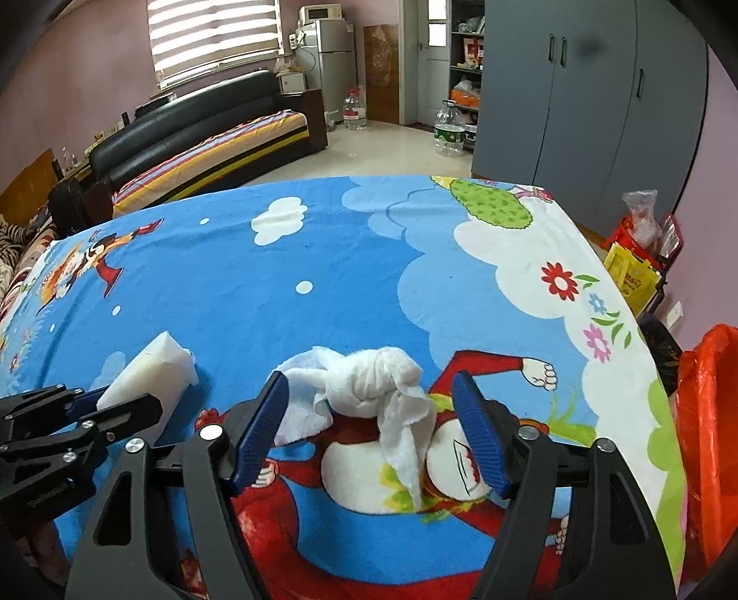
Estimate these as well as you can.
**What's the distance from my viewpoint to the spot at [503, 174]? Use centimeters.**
140.4 centimeters

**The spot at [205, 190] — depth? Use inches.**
59.4 inches

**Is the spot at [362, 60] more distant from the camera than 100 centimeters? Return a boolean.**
True

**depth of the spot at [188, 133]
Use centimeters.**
151.9 centimeters

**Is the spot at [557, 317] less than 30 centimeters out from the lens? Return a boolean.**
True

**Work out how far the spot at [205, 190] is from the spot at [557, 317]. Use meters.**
1.957 meters

